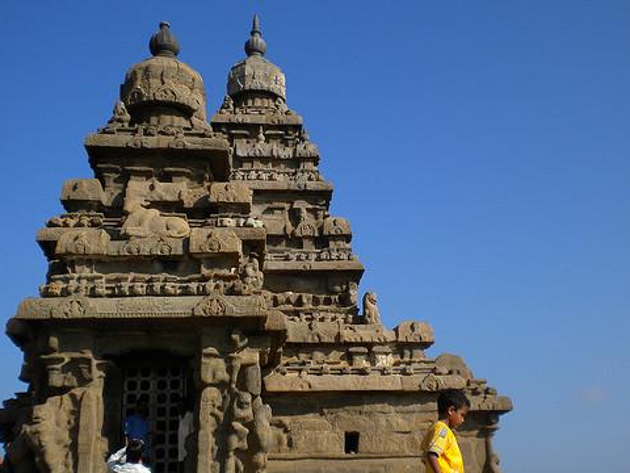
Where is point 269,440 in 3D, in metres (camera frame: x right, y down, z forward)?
(-0.68, 3.06, 11.46)

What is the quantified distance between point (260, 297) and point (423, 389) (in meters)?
6.03

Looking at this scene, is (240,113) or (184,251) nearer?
(184,251)

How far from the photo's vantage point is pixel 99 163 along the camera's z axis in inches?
602

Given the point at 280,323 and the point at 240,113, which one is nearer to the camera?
the point at 280,323

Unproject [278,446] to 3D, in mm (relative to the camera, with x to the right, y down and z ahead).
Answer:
(-750, 4361, 15927)

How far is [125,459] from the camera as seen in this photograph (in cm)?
972

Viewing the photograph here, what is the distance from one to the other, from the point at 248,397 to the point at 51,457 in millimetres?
2862

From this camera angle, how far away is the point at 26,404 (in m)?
13.2

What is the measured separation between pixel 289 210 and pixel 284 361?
858cm

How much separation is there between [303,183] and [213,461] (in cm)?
1530

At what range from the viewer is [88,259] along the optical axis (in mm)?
12234

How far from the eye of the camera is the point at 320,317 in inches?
818

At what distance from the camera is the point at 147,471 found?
9.24m

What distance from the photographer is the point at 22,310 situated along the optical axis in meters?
11.2

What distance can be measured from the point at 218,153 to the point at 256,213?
9887 millimetres

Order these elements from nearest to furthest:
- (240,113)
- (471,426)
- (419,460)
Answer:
(419,460) → (471,426) → (240,113)

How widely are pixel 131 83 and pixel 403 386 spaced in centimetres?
857

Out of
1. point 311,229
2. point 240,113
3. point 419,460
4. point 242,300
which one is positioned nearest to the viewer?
point 242,300

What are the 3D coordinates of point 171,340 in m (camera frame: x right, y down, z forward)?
(-2.19, 1.59, 11.74)

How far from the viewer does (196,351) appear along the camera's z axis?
11.6 metres

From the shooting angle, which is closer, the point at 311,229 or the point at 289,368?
the point at 289,368

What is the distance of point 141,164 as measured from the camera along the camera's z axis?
1530 centimetres
